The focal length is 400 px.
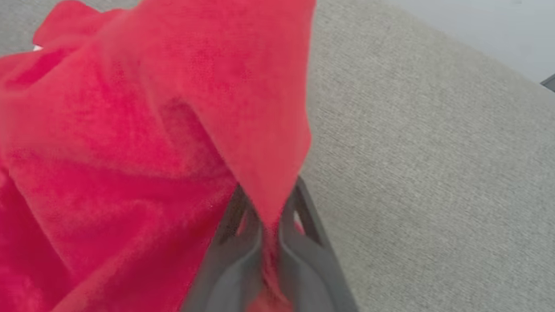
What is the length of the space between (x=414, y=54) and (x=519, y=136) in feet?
0.33

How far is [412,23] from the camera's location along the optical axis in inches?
12.81

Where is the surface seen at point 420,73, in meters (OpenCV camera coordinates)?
(0.110, -0.064, 0.304)

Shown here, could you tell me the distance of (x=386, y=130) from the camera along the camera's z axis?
0.901ft

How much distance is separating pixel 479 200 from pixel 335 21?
0.538ft

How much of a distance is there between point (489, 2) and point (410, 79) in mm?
226

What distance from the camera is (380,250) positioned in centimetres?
24.5

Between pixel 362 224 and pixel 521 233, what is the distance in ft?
0.39

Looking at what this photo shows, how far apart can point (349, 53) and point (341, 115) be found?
55mm

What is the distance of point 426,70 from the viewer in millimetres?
307

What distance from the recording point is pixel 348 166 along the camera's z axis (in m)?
0.26

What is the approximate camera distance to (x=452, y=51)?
12.76 inches

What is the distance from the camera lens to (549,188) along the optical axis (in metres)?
0.30

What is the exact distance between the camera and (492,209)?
277 millimetres

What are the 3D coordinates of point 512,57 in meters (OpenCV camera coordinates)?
(0.292, -0.122, 0.488)

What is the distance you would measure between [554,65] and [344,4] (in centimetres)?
32.5

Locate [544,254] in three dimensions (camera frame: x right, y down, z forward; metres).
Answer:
(0.179, 0.066, 0.276)

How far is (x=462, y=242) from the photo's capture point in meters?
0.26
